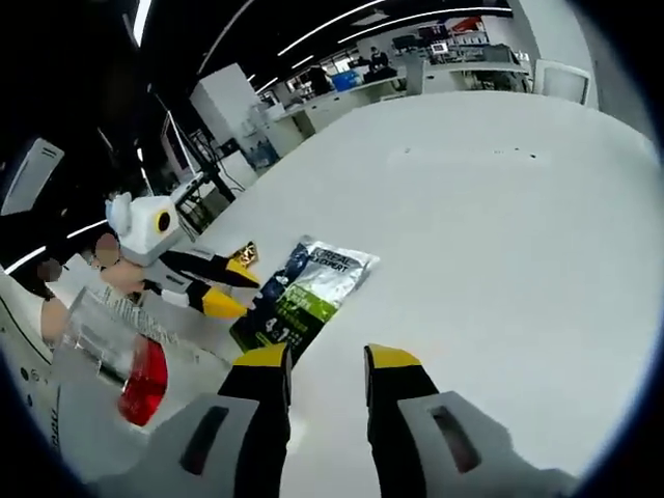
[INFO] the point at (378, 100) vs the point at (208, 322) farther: The point at (378, 100).
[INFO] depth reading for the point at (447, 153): 291 millimetres.
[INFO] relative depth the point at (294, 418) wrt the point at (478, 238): -37 millimetres.
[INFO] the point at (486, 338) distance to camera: 115 millimetres.
